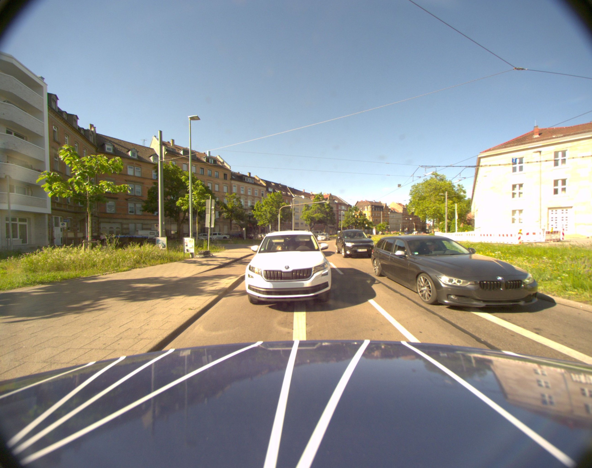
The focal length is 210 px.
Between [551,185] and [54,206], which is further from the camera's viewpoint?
[551,185]

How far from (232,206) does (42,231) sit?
75.1ft

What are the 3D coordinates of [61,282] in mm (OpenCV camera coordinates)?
(-7261, 1419, 6399)

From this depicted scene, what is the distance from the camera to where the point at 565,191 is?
25790 mm

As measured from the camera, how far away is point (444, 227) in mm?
41849

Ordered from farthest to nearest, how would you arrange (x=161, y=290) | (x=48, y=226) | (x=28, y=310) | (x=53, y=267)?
(x=48, y=226) > (x=53, y=267) > (x=161, y=290) > (x=28, y=310)

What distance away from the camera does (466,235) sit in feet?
80.4

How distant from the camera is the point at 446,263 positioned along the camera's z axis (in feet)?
15.2

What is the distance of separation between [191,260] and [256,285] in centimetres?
1007

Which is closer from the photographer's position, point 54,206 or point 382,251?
point 382,251

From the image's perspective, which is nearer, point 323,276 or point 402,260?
point 323,276

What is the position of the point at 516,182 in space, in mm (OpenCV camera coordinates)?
(29931, -7397, 28398)

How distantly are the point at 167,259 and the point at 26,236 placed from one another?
26.0 metres

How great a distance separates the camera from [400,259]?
5187 millimetres

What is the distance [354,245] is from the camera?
11.5 meters

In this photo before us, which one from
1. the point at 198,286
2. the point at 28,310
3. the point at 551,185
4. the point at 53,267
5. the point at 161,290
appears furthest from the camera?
the point at 551,185

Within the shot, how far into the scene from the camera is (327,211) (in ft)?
200

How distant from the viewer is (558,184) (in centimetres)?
2619

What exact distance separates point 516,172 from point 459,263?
36.8 meters

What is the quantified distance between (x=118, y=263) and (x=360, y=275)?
384 inches

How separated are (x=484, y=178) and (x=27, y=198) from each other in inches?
2191

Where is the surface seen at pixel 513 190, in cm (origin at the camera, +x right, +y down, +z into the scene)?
(3016, -645, 2898)

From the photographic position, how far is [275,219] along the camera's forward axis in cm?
4432
